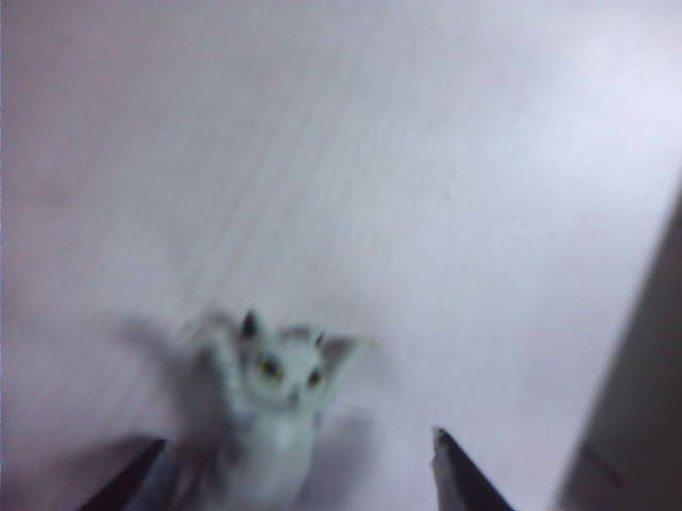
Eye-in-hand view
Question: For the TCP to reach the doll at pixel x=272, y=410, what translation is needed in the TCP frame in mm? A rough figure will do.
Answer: 7 mm left, then 4 mm up, then 7 mm forward

